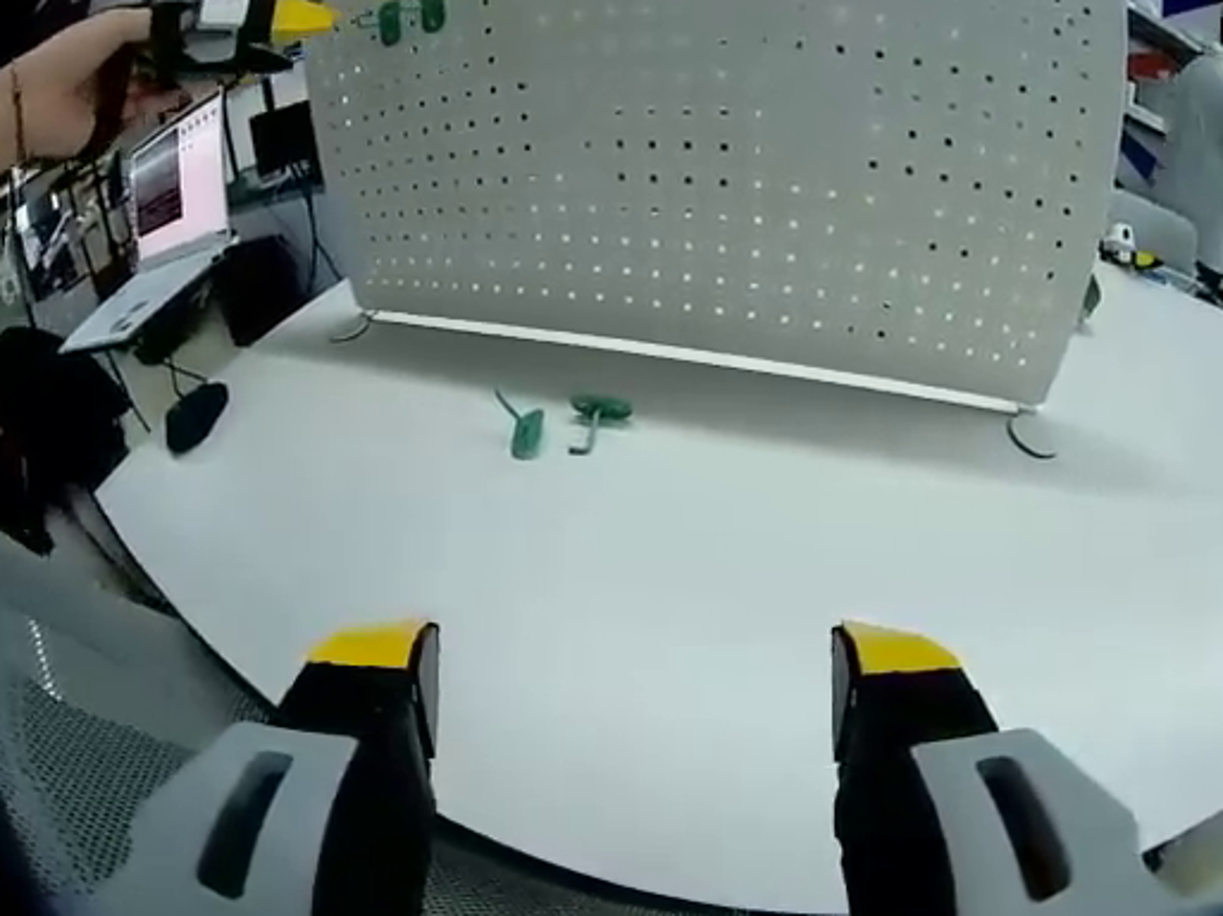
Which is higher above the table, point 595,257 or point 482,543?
Point 595,257.
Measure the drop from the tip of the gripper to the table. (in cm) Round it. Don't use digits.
Eleven centimetres.
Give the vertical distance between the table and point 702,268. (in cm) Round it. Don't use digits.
Eight centimetres.
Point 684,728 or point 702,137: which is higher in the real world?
Point 702,137.
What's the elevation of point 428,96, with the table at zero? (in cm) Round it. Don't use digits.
Twenty-four centimetres.
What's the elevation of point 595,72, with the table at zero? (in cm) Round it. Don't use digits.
Twenty-four centimetres.
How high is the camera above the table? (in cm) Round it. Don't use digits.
Twenty-three centimetres.
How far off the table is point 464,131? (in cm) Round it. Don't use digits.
Twenty centimetres.
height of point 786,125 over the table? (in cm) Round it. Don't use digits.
Twenty centimetres.
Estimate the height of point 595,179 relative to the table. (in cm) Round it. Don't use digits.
Fifteen centimetres.
